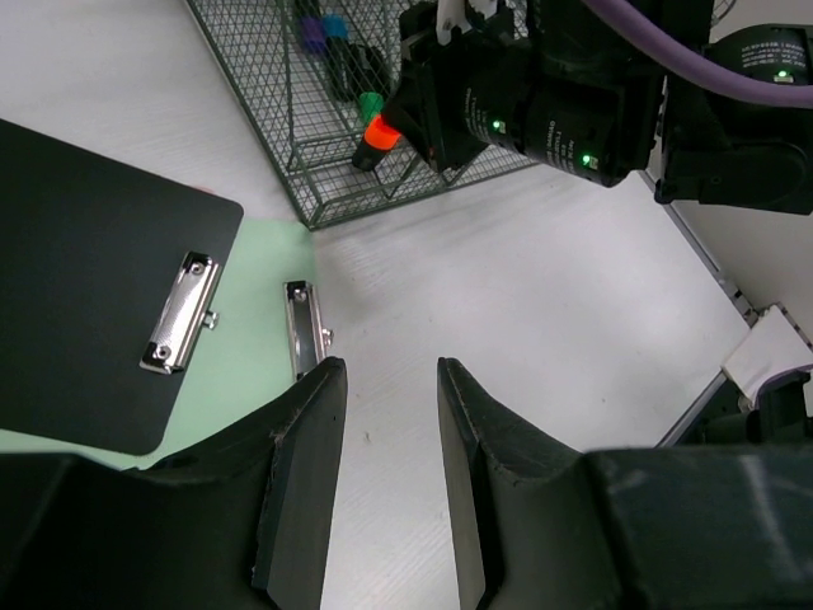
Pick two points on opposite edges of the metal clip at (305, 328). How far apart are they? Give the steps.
True span ≈ 2.7 cm
Edges: (289, 330), (322, 327)
Span in the image = sqrt((322 - 289)^2 + (330 - 327)^2) = 33 px
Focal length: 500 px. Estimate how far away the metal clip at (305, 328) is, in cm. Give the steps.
Depth = focal length * true span / span in the image = 500 * 2.7 / 33 = 40.9 cm
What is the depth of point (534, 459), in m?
0.074
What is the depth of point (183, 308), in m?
0.378
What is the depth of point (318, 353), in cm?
41.1
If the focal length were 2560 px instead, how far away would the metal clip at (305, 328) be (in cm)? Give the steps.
Depth = focal length * true span / span in the image = 2560 * 2.7 / 33 = 209.5 cm
